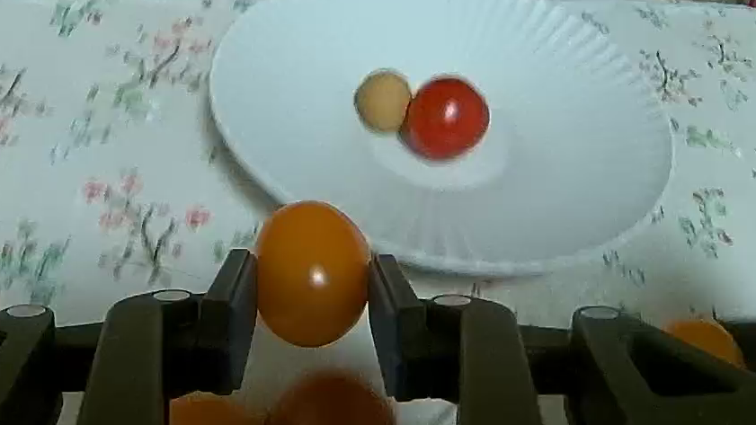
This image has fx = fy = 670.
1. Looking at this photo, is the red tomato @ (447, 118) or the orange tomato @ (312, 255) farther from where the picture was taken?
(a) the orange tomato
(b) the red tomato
b
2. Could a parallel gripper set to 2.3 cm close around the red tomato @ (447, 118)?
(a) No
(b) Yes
a
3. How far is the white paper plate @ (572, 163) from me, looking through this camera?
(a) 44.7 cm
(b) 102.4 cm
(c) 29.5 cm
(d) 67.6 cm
c
